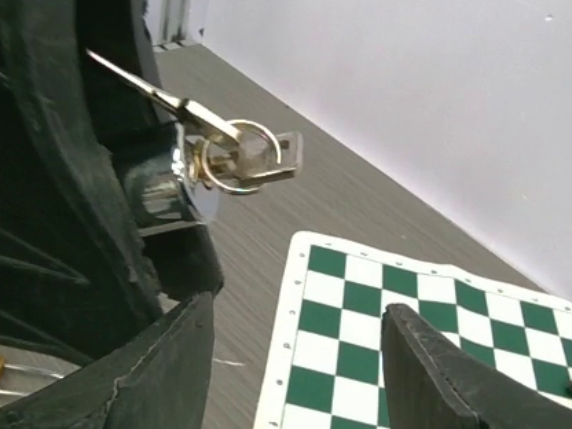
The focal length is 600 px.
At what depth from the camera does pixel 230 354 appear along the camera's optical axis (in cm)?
47.6

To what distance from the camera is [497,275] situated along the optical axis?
622mm

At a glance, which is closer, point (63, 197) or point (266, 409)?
point (63, 197)

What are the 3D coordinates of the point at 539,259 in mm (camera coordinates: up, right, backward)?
(-49, 278, -639)

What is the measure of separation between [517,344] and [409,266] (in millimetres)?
128

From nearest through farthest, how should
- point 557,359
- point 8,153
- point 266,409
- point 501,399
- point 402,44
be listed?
point 501,399, point 8,153, point 266,409, point 557,359, point 402,44

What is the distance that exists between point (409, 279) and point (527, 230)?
0.157 meters

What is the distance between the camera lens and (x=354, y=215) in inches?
25.45

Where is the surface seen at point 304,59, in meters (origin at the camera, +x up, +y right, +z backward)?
(0.196, 0.024, -0.767)

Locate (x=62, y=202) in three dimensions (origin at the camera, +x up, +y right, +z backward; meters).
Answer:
(0.002, -0.043, -0.116)

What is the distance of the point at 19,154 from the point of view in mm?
112

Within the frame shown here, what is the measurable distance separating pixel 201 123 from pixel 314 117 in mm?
657

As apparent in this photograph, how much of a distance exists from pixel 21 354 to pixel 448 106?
48.4 cm

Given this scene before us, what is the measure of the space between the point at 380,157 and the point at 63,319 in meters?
0.627

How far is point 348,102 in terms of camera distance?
74.3 cm

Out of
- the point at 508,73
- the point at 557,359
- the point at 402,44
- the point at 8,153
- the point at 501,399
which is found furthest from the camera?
the point at 402,44

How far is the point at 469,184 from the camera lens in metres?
0.669

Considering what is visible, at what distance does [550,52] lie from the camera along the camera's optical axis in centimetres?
56.3

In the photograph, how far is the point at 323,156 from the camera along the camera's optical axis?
71.9 centimetres

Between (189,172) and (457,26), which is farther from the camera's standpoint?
(457,26)

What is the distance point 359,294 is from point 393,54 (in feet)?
0.944

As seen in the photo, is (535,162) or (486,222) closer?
(535,162)

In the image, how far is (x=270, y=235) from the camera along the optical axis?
0.591 meters
